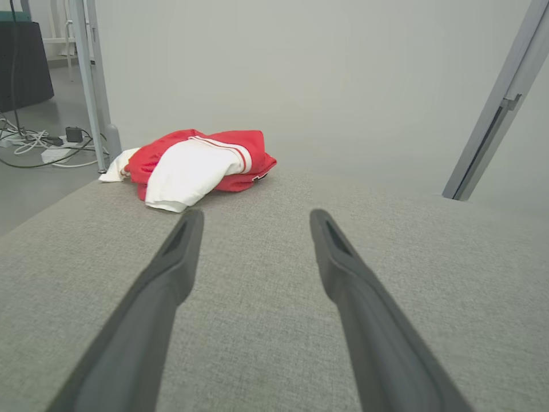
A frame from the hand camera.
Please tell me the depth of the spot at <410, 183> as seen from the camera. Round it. 71 cm
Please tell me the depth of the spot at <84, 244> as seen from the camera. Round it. 25 cm
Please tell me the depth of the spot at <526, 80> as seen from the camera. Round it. 56 cm
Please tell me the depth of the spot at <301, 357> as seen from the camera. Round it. 19 cm
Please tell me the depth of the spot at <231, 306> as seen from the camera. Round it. 21 cm
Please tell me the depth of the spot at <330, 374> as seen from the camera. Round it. 18 cm
